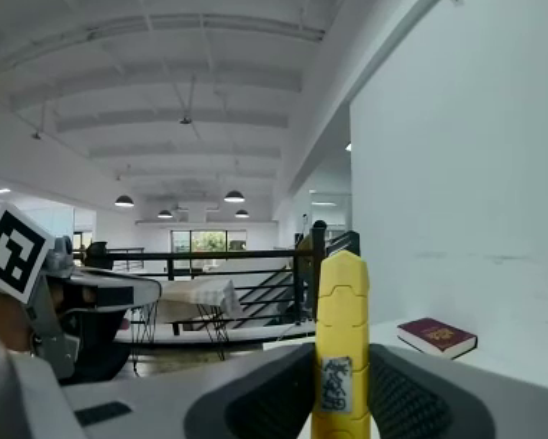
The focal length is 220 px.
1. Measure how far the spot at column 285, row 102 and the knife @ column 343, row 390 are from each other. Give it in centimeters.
455.9 centimetres.
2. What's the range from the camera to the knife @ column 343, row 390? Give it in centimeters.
8.5 centimetres.
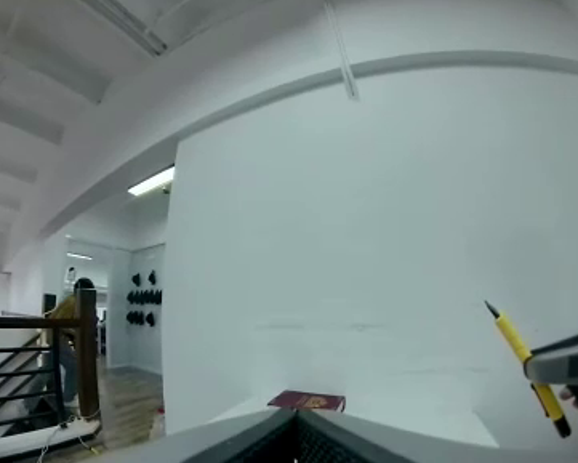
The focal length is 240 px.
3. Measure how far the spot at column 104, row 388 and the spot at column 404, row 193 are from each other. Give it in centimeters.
423.8 centimetres.
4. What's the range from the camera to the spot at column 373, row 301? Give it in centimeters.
75.4 centimetres.
